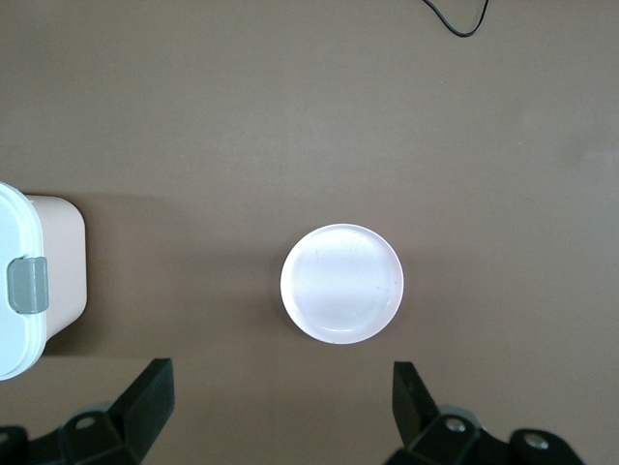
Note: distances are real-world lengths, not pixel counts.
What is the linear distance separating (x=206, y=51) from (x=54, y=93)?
23.5cm

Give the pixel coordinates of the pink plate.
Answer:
[340,282]

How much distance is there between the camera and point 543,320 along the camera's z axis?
58.8 cm

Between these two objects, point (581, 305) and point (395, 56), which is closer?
point (395, 56)

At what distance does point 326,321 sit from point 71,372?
0.420 meters

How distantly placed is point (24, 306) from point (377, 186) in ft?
1.552

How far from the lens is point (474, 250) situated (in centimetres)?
57.6

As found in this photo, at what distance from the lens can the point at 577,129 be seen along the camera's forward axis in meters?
0.557

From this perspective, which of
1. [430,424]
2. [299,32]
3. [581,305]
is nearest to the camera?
[430,424]

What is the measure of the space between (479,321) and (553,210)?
204 mm

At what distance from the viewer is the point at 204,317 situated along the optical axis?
58.8 centimetres

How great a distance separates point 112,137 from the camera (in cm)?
55.8

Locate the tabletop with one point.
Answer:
(310, 115)

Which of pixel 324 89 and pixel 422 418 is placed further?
pixel 324 89

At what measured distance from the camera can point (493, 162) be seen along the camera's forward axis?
56.2cm

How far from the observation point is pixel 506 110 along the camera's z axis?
554mm

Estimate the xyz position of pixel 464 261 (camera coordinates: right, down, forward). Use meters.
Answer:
(0.237, 0.042, 0.578)

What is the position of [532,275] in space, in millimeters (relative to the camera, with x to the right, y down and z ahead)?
(345, 65, 581)

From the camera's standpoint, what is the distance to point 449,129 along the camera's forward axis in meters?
0.557
